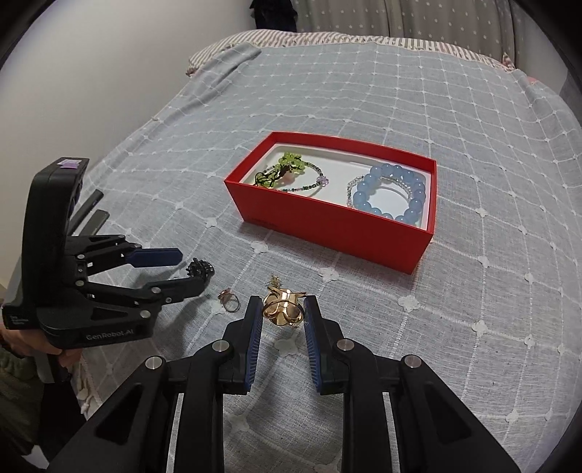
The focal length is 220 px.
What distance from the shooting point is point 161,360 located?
2.49 inches

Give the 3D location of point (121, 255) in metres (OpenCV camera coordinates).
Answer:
(-0.151, 0.009, 0.168)

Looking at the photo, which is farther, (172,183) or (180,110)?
(180,110)

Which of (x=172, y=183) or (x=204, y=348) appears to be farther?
(x=172, y=183)

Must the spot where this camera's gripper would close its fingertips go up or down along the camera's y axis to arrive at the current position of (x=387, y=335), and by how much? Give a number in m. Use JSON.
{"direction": "down", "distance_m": 0.029}

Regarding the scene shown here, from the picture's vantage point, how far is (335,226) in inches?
6.67

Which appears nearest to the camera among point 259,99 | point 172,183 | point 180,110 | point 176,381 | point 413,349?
point 176,381

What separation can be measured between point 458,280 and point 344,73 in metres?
0.670

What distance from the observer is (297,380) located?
136 mm

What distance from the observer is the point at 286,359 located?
14.8 centimetres

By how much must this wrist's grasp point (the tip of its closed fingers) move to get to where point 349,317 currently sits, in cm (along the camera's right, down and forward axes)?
(4.8, 1.8, 2.8)

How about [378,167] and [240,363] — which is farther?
[378,167]

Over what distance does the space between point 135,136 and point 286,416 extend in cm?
85.0

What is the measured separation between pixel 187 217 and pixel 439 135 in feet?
1.396

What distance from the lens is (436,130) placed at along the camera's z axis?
11.80 inches

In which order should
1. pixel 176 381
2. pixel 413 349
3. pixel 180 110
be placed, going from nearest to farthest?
pixel 176 381
pixel 413 349
pixel 180 110

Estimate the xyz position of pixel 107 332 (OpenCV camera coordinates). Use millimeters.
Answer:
(-112, 55, 100)

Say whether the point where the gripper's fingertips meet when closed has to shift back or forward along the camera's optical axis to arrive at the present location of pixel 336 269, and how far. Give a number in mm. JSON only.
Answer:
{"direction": "forward", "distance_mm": 56}

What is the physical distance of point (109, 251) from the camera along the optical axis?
0.518 ft

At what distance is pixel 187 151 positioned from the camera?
1.298 ft

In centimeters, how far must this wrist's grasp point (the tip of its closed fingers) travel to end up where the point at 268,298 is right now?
1.2

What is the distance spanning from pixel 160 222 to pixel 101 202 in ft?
0.929

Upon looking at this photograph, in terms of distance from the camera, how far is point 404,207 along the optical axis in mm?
160

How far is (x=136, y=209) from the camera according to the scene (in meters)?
0.309

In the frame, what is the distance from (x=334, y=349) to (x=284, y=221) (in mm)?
141

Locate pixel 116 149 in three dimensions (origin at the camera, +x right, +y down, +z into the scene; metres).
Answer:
(-0.589, -0.337, 0.565)

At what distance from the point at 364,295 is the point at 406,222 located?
0.217 ft
